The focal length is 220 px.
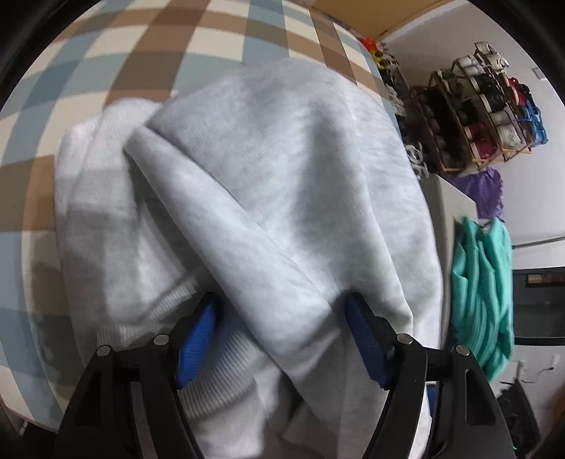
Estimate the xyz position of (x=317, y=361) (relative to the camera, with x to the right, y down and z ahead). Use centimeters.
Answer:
(1.9, 6.6, 10.6)

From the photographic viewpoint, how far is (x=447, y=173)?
947mm

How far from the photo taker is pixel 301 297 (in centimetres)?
9.9

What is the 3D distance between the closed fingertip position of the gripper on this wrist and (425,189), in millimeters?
333

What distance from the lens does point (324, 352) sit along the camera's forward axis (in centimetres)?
10.7

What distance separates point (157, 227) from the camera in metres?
0.11

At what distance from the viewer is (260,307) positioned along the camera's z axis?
0.10 meters

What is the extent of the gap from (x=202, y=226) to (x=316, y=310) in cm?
6.6

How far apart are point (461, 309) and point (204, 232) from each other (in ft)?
1.28

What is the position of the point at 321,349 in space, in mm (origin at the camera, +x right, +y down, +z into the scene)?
(21, 58, 106)

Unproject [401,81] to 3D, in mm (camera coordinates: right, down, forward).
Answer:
(828, -1110, 1040)

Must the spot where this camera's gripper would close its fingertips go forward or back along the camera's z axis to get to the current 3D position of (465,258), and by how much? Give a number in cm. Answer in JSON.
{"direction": "forward", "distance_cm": 14.6}

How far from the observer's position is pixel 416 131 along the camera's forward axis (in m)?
1.04

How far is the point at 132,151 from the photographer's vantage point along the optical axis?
95mm

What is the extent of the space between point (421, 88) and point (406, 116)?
0.810 feet

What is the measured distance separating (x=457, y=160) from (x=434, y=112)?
340 mm

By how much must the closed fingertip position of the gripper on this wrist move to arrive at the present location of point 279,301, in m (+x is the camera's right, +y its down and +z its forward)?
(-0.001, -0.008, -0.035)

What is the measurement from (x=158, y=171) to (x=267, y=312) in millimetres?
85

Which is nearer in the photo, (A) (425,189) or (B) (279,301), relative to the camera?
(B) (279,301)

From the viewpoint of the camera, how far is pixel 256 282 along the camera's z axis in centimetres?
9.3

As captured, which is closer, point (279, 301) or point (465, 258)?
point (279, 301)

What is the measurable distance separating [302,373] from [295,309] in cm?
4.4

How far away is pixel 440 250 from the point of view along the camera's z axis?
291 millimetres
